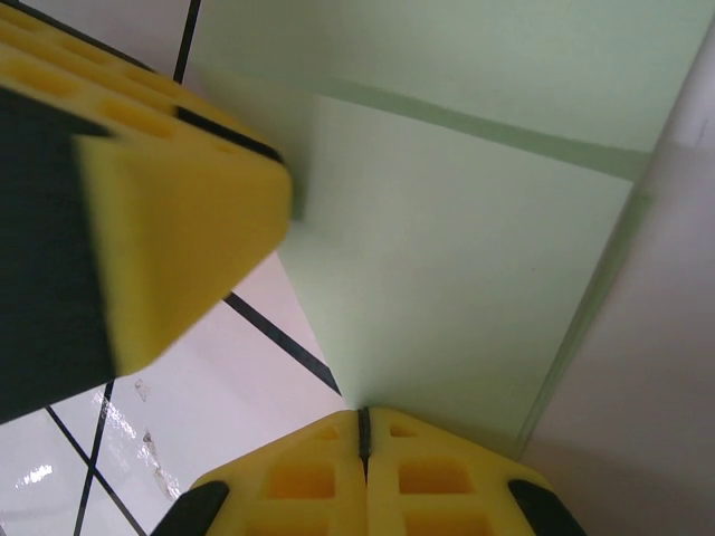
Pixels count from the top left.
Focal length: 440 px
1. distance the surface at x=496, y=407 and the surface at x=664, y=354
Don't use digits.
Three centimetres
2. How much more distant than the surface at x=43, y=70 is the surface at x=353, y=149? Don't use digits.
Three centimetres
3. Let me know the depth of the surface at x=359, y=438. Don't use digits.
Eight centimetres
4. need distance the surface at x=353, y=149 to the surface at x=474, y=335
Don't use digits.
Four centimetres
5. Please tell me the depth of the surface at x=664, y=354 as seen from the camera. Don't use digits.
Seven centimetres
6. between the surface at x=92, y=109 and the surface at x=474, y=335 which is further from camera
The surface at x=474, y=335
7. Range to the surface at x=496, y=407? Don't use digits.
Eight centimetres
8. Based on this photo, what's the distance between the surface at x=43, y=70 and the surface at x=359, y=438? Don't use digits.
Seven centimetres
